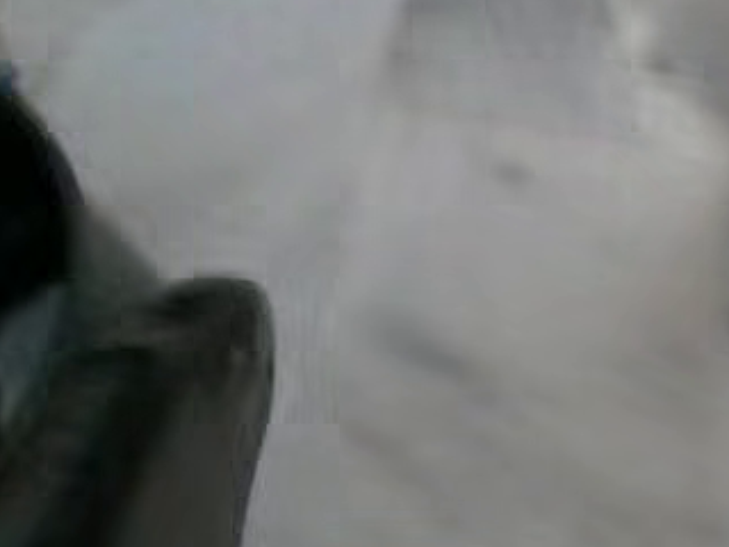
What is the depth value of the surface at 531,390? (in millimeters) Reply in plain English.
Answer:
Measured from the camera, the surface at 531,390 is 743 millimeters away.
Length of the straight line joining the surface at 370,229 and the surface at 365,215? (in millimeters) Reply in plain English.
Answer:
The distance from the surface at 370,229 to the surface at 365,215 is 14 millimeters.
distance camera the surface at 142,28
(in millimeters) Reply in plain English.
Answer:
The depth at the surface at 142,28 is 916 millimeters.
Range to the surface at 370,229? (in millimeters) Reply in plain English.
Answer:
From the lens, the surface at 370,229 is about 821 millimeters away.
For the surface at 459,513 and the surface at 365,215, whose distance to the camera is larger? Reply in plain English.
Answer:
Of the surface at 459,513 and the surface at 365,215, the more distant from the viewpoint is the surface at 365,215.
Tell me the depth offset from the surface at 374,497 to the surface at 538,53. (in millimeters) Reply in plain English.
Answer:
Relative to the surface at 374,497, the surface at 538,53 is further back by 111 millimeters.
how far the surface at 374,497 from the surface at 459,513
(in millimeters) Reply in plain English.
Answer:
The distance of the surface at 374,497 from the surface at 459,513 is about 69 millimeters.
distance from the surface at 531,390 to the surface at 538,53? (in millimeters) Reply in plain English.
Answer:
The distance separating the surface at 531,390 and the surface at 538,53 is roughly 316 millimeters.
